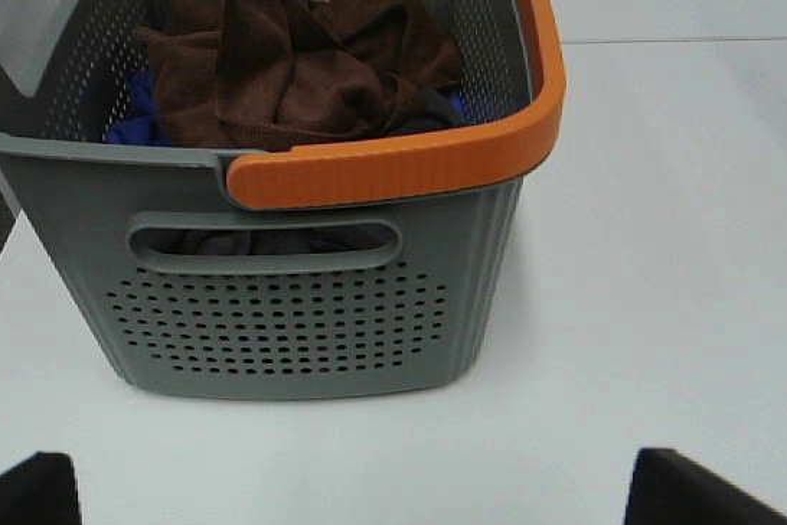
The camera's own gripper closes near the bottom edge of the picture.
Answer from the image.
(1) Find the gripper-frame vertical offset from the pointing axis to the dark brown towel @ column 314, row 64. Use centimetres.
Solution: Moving 6.0 cm up aligns it.
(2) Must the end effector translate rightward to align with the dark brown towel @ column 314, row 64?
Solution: No
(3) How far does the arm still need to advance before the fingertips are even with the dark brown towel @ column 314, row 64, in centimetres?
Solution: 38.6 cm forward.
